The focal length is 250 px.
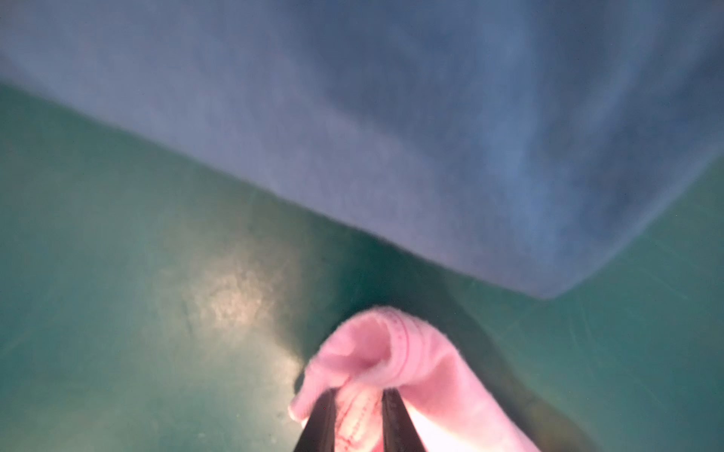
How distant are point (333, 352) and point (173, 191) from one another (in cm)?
7.0

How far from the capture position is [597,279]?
0.290 feet

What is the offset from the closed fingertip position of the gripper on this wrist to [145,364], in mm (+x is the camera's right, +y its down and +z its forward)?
(-80, -4, 2)

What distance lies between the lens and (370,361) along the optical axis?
8.6 cm

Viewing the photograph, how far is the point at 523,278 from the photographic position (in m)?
0.089

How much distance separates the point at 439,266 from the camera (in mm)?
87

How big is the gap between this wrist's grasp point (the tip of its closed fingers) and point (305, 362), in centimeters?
2.0

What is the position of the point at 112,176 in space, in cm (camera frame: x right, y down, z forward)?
(-7.5, -1.5, 7.7)

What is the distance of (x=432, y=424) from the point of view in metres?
0.092

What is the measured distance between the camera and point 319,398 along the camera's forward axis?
0.266ft

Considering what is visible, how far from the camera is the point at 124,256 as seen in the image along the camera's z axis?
0.084 metres

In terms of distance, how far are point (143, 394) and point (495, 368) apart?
5.45 inches

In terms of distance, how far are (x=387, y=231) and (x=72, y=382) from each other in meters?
0.132

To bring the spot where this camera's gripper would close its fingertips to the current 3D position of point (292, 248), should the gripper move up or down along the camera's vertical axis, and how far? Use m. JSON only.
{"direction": "up", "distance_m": 0.045}

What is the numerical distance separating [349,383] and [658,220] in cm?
11.4

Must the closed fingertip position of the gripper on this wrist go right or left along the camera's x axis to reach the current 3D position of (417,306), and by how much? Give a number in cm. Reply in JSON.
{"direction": "right", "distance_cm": 2.2}

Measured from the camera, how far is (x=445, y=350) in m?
0.084

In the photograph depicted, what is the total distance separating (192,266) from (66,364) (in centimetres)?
6.6

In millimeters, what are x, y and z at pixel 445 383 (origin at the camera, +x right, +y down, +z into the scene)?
(30, 49, 87)

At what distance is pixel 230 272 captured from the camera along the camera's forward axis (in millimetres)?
86

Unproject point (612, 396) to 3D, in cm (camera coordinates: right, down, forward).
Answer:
(10.3, 6.3, 10.2)

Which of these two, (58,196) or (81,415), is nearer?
(58,196)
